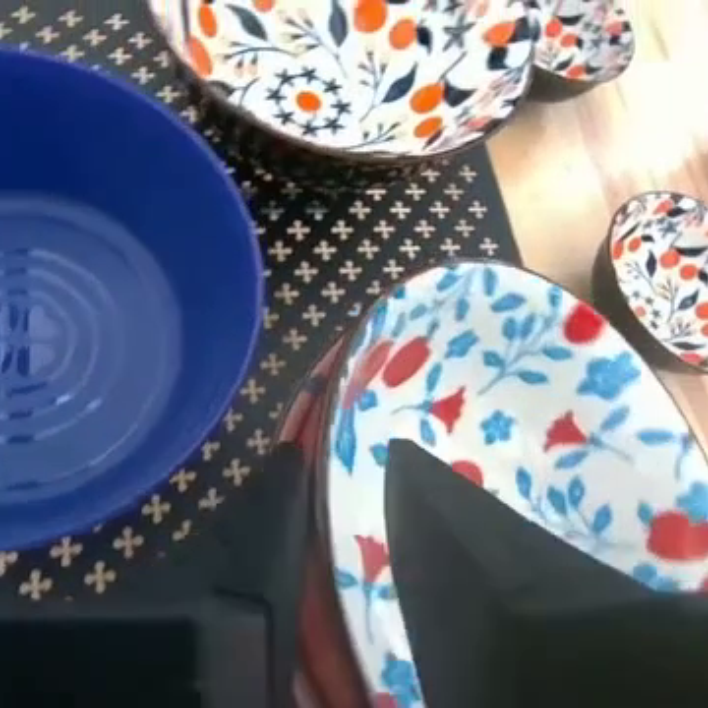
Moving sideways at a steady speed, the patterned mini bowl located at (685,286) would exit the picture quickest by heading which way, left or right?

Right.

If the two vertical halves of the frame changed places, would the patterned mini bowl located at (685,286) be found to the left of the centre line?

Yes.

